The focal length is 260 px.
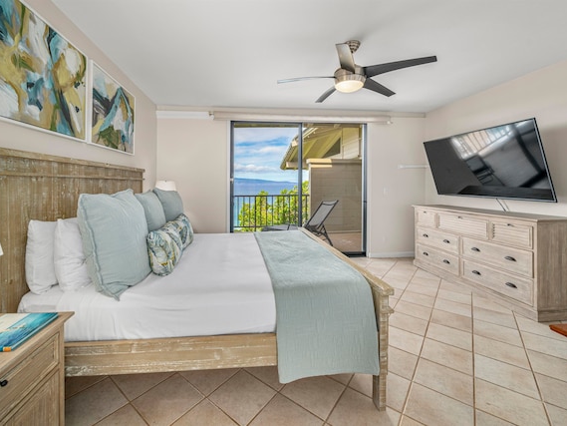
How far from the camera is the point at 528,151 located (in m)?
2.57

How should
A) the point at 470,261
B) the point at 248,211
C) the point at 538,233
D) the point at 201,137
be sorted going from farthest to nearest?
the point at 248,211 → the point at 201,137 → the point at 470,261 → the point at 538,233

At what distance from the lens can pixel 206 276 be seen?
154 centimetres

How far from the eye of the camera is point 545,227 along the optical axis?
2.39 meters

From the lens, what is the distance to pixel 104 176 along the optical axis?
2.20m

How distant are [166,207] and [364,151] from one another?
3234 millimetres

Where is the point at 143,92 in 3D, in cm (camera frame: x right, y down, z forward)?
(-177, -152, 328)

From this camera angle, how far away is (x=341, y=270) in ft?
5.28

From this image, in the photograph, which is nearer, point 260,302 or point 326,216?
point 260,302

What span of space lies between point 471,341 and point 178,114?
4232mm

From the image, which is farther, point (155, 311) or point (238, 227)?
point (238, 227)

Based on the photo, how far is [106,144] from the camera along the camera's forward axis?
2325 millimetres

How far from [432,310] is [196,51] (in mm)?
3253

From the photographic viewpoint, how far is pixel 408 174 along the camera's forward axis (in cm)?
437

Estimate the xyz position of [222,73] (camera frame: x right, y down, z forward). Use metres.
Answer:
(-0.65, -1.49, 2.79)

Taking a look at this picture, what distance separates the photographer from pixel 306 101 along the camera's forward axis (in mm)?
3675

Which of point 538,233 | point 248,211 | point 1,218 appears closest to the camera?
point 1,218

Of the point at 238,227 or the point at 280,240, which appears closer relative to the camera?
the point at 280,240

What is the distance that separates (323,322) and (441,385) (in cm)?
90

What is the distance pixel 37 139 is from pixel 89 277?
945 millimetres

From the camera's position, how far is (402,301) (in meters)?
2.72

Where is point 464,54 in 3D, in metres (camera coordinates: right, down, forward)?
(1.68, -1.47, 2.48)

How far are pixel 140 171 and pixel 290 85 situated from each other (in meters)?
2.01
